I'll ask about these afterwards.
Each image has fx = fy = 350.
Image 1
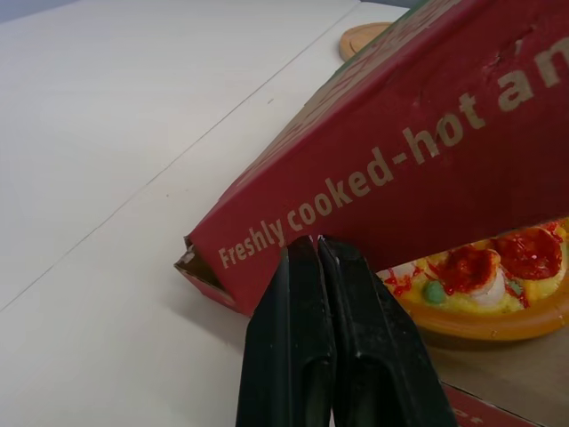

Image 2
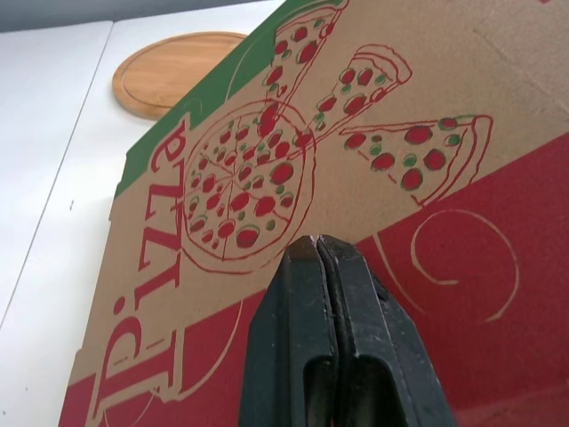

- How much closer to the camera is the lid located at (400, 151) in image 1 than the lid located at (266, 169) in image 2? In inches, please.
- 2.5 inches
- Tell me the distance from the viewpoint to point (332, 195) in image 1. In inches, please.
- 3.8 inches
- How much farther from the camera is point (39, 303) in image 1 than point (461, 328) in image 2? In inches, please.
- 4.7 inches
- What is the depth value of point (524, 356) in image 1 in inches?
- 6.9 inches
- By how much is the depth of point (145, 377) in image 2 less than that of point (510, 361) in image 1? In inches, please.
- 1.3 inches
